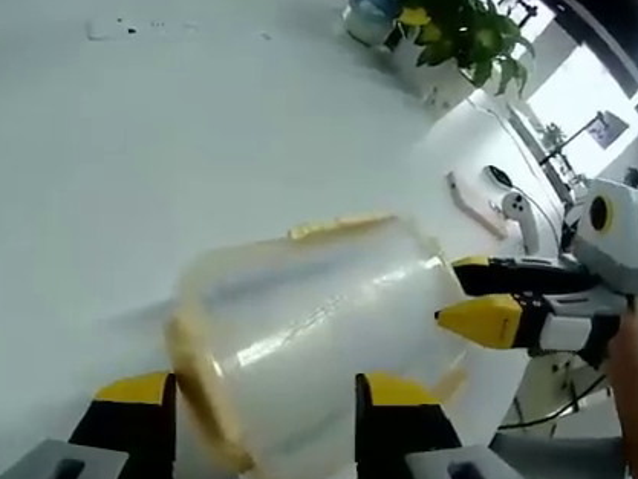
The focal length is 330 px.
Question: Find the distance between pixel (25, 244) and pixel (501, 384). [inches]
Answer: ~18.5 in

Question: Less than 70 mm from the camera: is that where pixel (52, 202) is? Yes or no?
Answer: No.

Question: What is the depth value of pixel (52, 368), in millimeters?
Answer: I'd estimate 116 mm.

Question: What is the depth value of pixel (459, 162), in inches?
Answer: Approximately 22.3 in.

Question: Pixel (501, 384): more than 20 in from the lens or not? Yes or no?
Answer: No.

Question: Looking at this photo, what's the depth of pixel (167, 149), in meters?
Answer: Pixel (167, 149) sits about 0.225 m away.

